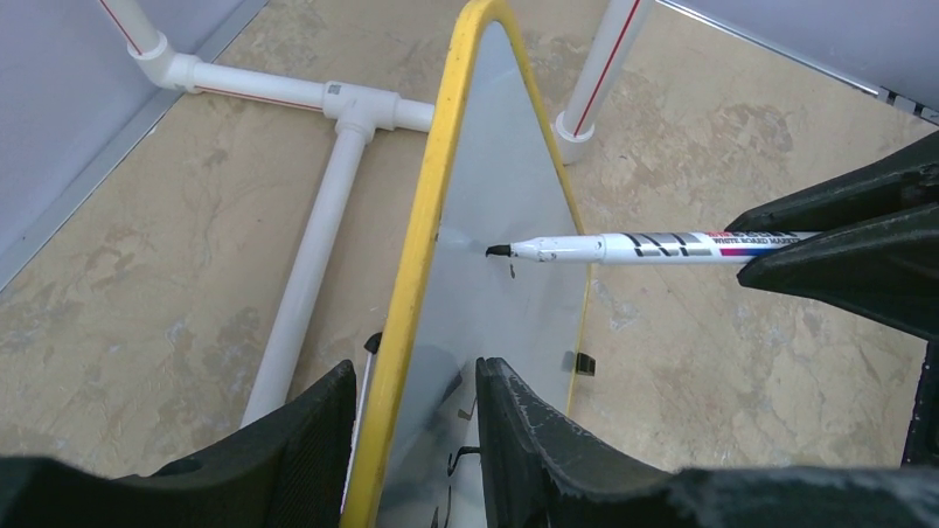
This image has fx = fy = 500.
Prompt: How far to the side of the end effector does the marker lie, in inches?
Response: right: 2.9

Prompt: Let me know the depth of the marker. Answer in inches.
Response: 6.1

